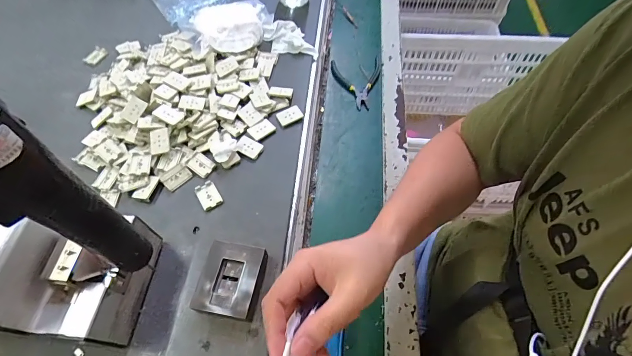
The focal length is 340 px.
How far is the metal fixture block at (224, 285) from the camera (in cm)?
40.3
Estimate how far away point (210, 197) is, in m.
0.47
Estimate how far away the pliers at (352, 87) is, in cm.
62.6
